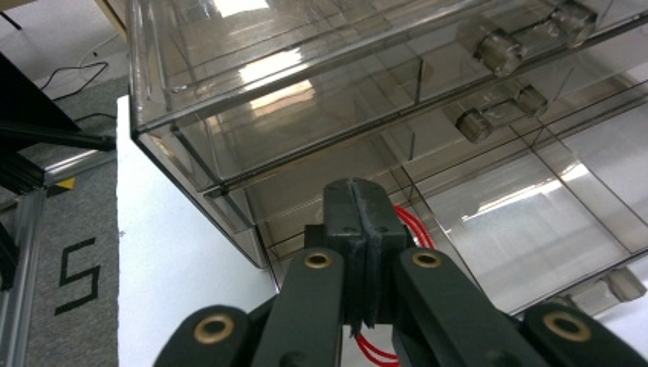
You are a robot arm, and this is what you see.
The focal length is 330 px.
the spot at (x=359, y=243) depth estimate (m):
0.080
closer to camera (the spot at (x=619, y=332) vs the spot at (x=488, y=196)):
spot at (x=619, y=332)
lens-to-spot at (x=405, y=130) distance (m):
0.124
camera distance the spot at (x=161, y=198) minus the spot at (x=173, y=280) (m):
0.029
the spot at (x=211, y=280) observed depth (m):
0.168
line length the spot at (x=359, y=243) to the spot at (x=173, y=280) (m):
0.131
